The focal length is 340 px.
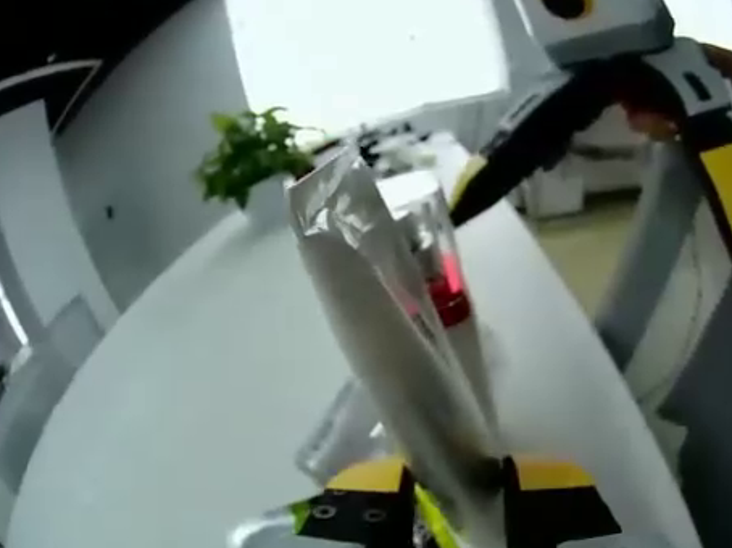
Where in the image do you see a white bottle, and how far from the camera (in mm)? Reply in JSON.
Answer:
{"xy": [444, 274], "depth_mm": 120}

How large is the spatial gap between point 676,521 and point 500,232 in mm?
391

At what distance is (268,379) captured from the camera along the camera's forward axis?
33.3cm

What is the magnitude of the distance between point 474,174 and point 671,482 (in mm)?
212

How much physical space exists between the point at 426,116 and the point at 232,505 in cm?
220.5

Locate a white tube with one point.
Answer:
[382, 334]

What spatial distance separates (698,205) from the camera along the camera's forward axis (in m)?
0.14

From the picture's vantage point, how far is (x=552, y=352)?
227mm

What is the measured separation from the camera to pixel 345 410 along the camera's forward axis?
220 millimetres

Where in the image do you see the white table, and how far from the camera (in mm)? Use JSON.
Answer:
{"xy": [173, 398], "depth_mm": 374}

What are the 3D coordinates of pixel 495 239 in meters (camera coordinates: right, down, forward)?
(0.164, -0.047, 0.416)

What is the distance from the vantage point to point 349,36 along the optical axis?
6.076 ft

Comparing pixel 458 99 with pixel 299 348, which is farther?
pixel 458 99

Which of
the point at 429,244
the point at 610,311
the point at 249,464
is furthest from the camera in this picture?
the point at 249,464

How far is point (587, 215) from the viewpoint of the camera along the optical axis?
1.88 metres

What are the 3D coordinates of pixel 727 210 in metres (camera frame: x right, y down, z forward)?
(0.103, -0.024, 0.057)

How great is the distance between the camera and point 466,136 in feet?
6.73

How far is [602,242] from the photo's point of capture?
5.110 feet

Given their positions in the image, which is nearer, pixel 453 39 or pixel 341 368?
pixel 341 368

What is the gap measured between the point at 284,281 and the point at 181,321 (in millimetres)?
250
